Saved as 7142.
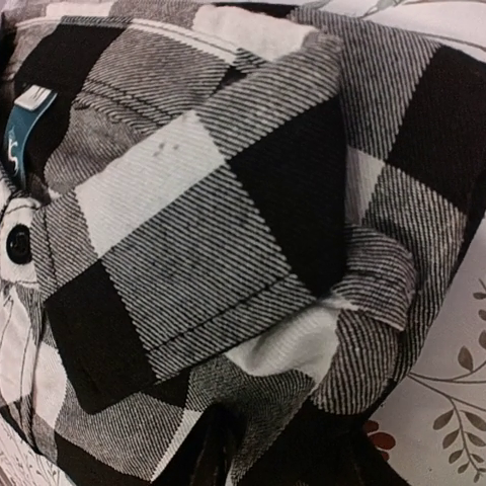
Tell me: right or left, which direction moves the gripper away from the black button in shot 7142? right
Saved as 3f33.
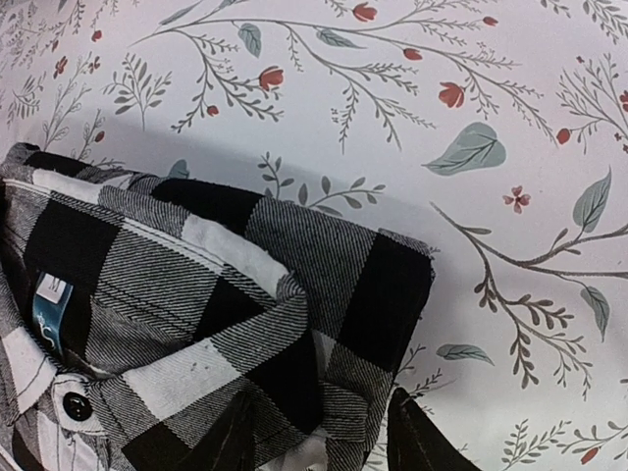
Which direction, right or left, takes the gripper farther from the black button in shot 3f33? right
